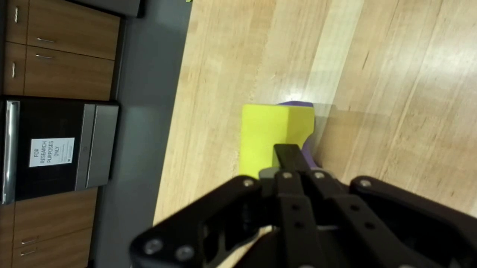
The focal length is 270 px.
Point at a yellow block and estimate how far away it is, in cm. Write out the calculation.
Position in the image: (262, 136)
Opposite edges: (240, 139), (303, 143)
Size in the image = sqrt((303 - 240)^2 + (143 - 139)^2) = 63 px
Actual size ≈ 4.2 cm
Distance from the camera = focal length * actual size / size in the image = 270 * 4.2 / 63 = 18.0 cm
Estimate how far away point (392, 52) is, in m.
0.199
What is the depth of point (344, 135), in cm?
22.4
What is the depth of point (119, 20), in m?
2.207
